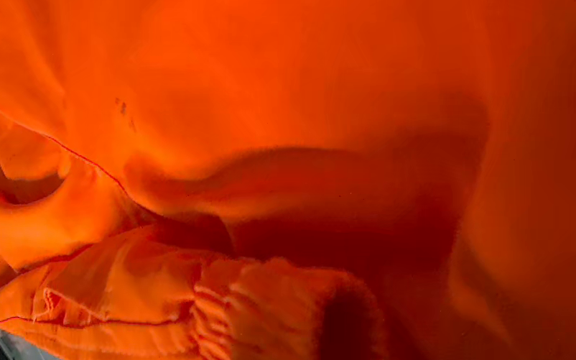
Is the point at x=391, y=47 in excess of 10 centimeters from the lens? (yes/no)
no
What's the distance to the point at x=170, y=128 from the camera position? I need it in centimeters. Use a full sentence.
The z-distance from the camera to the point at x=170, y=128 is 13.6 centimeters.
The point at x=391, y=90 is how far from the point at x=455, y=77? I need it in centimeters. Use a full sentence.
Taking depth into account, the point at x=455, y=77 and the point at x=391, y=90 are 1.2 centimeters apart.
Length of the straight line joining the point at x=391, y=47 and the point at x=265, y=357? I need it in centimeters. Use a full sentence.
The point at x=391, y=47 and the point at x=265, y=357 are 6.0 centimeters apart.
Out of the point at x=324, y=140 and the point at x=455, y=77, which one is the farther away? Use a full sentence.
Of the point at x=324, y=140 and the point at x=455, y=77, the one with the larger depth is the point at x=324, y=140.
What's the distance between the point at x=245, y=285 and the point at x=170, y=128? I need it in centimeters. Use a full sentence.
The segment joining the point at x=245, y=285 and the point at x=170, y=128 has a length of 5.6 centimeters.
I want to know how far the point at x=245, y=285 is from the camera. I need it in centimeters. Use a full sentence.
The point at x=245, y=285 sits 10.0 centimeters from the camera.
how far away is the point at x=265, y=357 from the camera in this shot
I need it in centimeters. Use a full sentence.
The camera is separated from the point at x=265, y=357 by 9.6 centimeters.
